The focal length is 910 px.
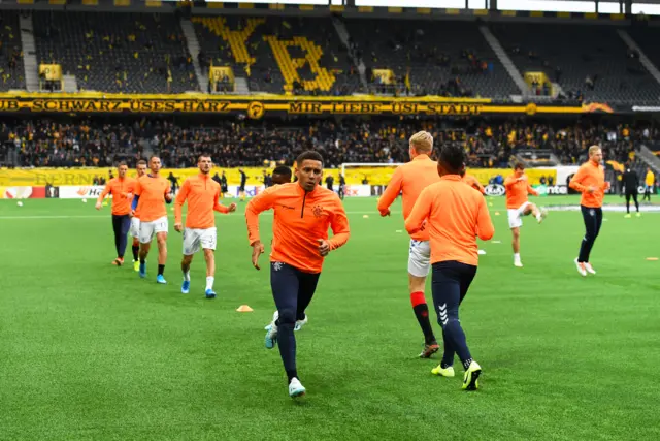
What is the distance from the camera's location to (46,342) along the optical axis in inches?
395

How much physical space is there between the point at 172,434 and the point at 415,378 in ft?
8.56

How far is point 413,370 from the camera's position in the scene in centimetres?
860

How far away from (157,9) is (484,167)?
26.4m

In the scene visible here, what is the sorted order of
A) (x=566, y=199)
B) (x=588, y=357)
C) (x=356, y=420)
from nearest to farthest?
(x=356, y=420)
(x=588, y=357)
(x=566, y=199)

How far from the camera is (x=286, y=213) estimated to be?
7.94 meters

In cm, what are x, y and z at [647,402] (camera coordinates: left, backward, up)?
(-256, -734, -146)

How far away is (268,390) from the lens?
7.78 m

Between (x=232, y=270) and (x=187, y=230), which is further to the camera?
(x=232, y=270)

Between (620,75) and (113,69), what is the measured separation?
38323 mm

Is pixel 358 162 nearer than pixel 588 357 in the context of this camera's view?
No

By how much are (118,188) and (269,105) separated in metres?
42.3

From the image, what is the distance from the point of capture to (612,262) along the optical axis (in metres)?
18.8

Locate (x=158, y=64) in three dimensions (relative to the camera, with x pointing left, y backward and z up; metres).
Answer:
(11.88, -63.00, 10.77)

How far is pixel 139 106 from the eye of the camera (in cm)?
5841

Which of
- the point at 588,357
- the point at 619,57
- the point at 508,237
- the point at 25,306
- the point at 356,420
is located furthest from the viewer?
the point at 619,57

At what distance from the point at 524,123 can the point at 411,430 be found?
63950mm

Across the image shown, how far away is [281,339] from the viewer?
7488mm

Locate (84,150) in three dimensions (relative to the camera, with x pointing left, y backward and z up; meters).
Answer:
(15.49, -57.34, 4.42)

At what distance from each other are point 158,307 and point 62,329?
2.10m

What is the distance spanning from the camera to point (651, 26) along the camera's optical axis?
75625mm

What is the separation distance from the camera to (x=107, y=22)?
6544cm

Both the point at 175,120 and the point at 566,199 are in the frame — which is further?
the point at 175,120
